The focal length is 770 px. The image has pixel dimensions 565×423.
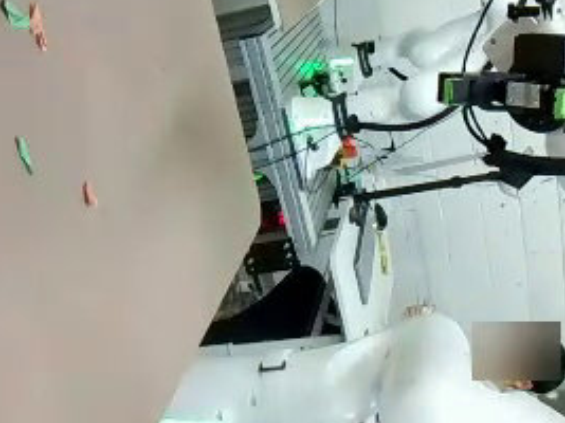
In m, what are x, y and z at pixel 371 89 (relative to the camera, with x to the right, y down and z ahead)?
(0.236, -0.322, 2.008)

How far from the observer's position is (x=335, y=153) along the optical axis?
2.178 metres

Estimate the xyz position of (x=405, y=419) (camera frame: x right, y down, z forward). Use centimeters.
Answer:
(13.5, 22.4, 80.6)

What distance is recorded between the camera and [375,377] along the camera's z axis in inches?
34.72

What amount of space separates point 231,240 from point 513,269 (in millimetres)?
3048

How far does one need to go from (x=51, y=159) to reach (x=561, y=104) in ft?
1.425

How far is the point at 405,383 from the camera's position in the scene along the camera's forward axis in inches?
32.36

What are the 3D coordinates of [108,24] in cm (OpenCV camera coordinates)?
(-15.1, -16.6, 65.2)

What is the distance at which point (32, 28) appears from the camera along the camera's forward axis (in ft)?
1.718

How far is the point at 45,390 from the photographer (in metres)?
0.478

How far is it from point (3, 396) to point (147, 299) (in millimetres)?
231

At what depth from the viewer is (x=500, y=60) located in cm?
72.0

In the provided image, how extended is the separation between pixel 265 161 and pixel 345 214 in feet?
1.556

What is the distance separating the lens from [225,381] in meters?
0.919

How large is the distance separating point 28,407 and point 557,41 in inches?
21.20

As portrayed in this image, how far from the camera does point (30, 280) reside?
0.482 m

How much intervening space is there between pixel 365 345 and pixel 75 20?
53.6cm

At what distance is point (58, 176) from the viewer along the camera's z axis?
533 millimetres
